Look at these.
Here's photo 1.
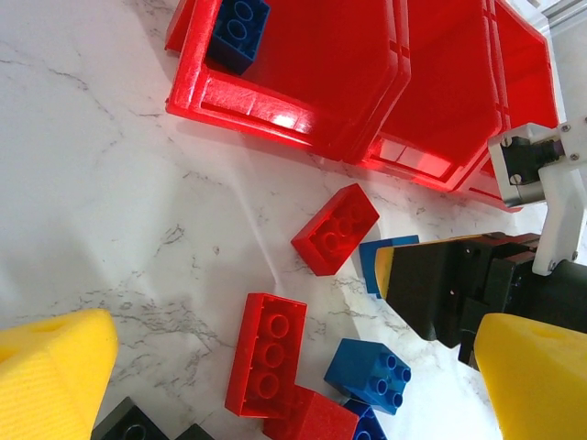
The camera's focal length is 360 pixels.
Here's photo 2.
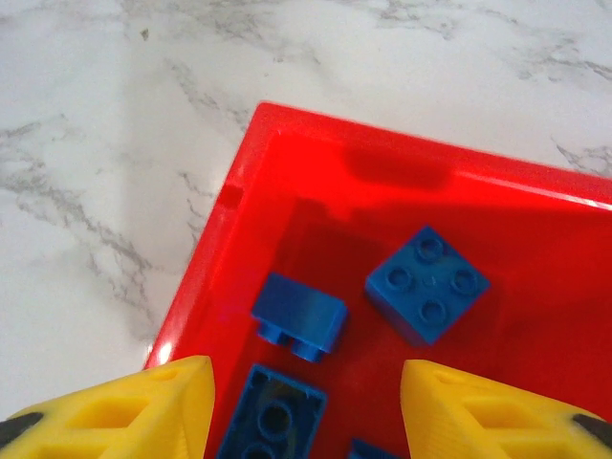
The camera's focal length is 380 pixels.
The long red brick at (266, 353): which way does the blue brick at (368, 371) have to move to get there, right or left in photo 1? Left.
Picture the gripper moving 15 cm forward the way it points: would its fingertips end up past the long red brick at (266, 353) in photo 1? Yes.
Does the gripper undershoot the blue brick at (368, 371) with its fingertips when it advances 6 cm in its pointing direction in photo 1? Yes.
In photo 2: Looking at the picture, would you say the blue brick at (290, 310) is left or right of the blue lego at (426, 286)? Left.
